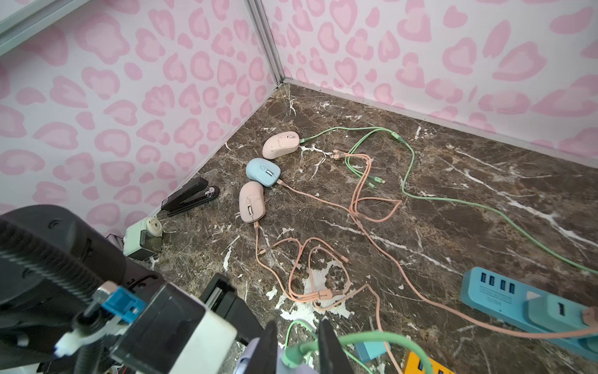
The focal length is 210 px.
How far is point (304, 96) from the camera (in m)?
0.674
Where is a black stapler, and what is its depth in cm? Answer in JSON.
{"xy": [191, 197], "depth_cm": 58.3}
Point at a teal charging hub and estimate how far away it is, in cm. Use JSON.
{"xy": [491, 291], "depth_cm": 29.2}
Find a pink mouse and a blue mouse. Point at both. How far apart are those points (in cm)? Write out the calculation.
Pink mouse: pixel (280, 145), depth ≈ 55.3 cm
Blue mouse: pixel (262, 171), depth ≈ 52.4 cm
Gap across the image ≈ 8.1 cm
Depth gap = 55.3 − 52.4 = 2.9 cm
Straight-line distance = √(gap across the image² + depth gap²) = √(8.1² + 2.9²) = 8.6 cm
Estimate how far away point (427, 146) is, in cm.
46.5
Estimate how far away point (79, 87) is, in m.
0.450
